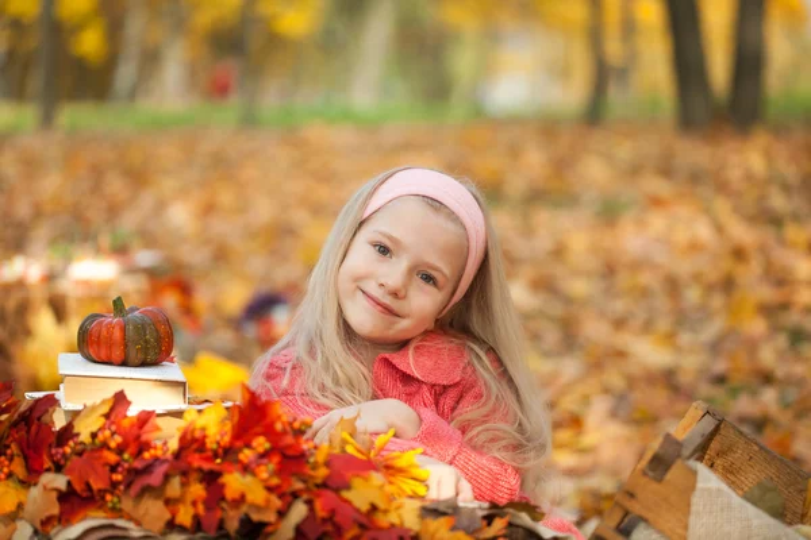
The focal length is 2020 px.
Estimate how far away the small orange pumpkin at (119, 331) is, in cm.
188.9
